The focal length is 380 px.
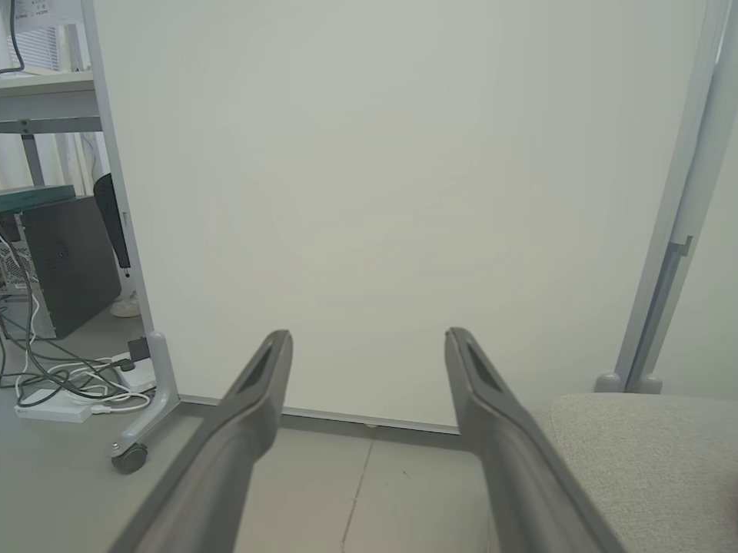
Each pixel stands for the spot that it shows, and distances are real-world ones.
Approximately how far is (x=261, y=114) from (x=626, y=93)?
56.8 centimetres

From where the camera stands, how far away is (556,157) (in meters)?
0.599

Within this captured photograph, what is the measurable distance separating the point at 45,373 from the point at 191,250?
2.233 feet

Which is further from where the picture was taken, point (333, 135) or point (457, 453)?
point (457, 453)

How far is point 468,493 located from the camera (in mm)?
704

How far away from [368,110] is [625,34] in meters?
0.385

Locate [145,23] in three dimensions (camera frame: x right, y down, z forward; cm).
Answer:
(-37.3, -42.3, 60.5)

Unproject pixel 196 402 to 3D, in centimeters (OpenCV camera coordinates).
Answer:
(-40.3, 29.5, 86.8)

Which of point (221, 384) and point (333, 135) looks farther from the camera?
point (221, 384)

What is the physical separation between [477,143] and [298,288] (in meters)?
0.409

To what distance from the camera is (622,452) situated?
34.6 centimetres

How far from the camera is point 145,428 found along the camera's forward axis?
76.2 centimetres

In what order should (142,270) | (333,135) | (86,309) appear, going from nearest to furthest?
(333,135), (142,270), (86,309)

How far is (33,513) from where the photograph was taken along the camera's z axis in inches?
24.65

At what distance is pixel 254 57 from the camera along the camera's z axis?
0.602 metres

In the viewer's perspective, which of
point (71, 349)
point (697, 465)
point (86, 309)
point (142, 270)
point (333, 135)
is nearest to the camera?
point (697, 465)

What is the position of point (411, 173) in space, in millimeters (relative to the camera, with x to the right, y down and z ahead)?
(70, -173, 634)

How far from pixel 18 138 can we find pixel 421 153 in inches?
88.93

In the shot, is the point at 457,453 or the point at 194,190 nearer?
the point at 194,190

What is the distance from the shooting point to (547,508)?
0.194ft

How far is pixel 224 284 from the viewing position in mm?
747

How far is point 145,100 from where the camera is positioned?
2.118 ft

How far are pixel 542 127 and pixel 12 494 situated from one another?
1139 mm
